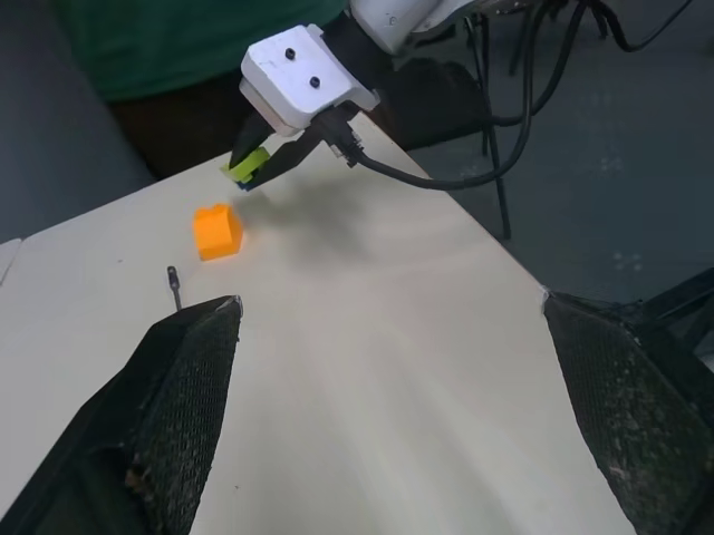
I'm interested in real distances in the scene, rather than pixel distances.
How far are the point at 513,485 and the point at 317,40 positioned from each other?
0.245 m

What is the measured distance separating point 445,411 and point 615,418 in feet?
0.466

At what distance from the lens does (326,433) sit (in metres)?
0.219

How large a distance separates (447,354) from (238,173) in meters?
0.204

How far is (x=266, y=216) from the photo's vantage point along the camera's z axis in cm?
37.5

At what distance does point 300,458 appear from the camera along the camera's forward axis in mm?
213

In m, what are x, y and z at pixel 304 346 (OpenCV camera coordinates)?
(-0.031, 0.046, 0.264)

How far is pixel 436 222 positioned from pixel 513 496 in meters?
0.189

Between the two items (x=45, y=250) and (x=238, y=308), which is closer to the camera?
(x=238, y=308)

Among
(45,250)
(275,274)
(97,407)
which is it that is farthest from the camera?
(45,250)

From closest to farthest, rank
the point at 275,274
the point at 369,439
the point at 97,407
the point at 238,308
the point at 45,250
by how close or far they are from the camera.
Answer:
the point at 97,407
the point at 238,308
the point at 369,439
the point at 275,274
the point at 45,250

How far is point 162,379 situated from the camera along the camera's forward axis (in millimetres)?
65

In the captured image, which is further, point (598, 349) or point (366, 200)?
point (366, 200)

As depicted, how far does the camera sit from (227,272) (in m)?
0.337

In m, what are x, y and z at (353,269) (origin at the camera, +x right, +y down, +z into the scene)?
(-0.002, 0.000, 0.304)

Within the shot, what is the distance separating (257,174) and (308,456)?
0.206 meters

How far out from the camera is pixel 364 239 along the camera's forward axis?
1.061 feet

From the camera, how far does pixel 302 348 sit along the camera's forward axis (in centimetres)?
26.3

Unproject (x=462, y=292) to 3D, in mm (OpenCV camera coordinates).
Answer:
(63, 14, 263)

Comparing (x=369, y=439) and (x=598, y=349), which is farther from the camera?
(x=369, y=439)

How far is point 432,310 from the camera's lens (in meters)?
0.259

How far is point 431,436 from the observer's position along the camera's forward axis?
0.204 meters

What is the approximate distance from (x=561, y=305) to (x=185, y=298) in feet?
0.954
